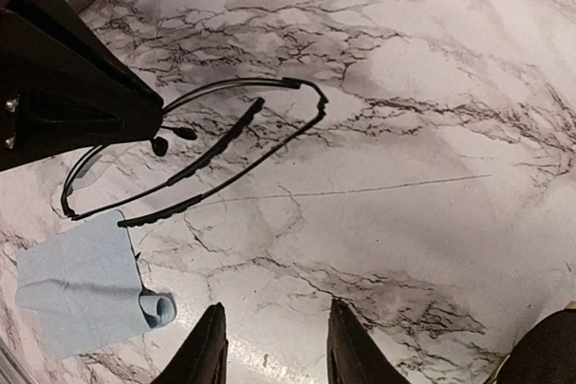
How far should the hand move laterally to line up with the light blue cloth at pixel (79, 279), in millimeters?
137 millimeters to the left to line up with the light blue cloth at pixel (79, 279).

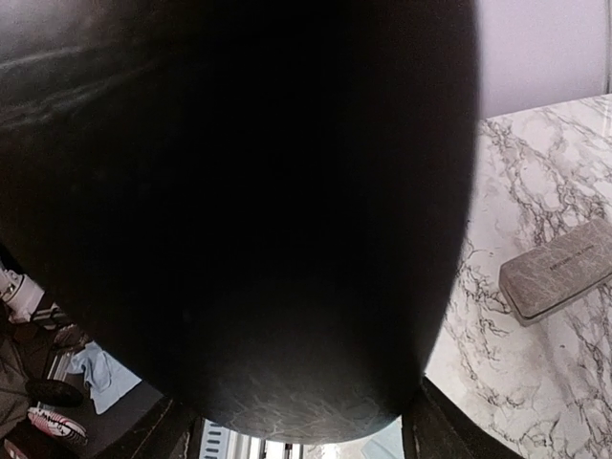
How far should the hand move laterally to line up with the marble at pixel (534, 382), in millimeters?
224 millimeters to the right to line up with the marble at pixel (534, 382).

